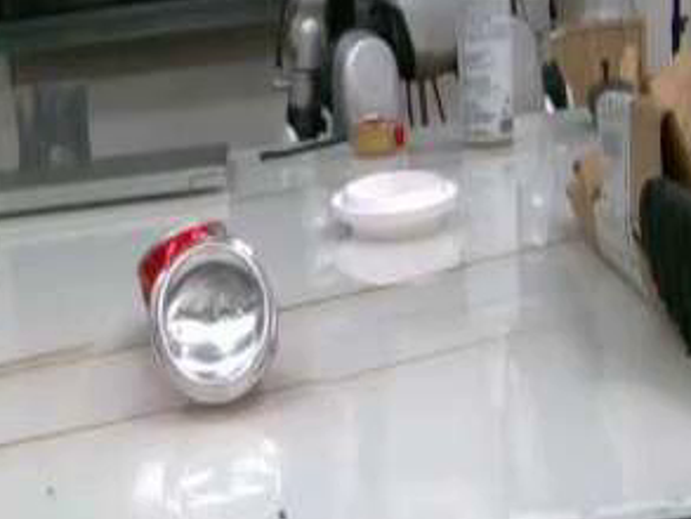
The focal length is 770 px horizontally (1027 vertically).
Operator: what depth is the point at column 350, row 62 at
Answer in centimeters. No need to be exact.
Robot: Approx. 99cm.
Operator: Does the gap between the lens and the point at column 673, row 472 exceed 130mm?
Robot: Yep.
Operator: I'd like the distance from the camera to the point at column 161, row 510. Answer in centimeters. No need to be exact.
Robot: Approx. 26cm.
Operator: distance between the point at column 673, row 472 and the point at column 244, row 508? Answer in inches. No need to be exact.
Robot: Approx. 6in.
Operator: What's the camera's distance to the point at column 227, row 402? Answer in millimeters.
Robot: Approx. 328mm.
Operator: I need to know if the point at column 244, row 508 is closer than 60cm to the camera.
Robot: Yep.
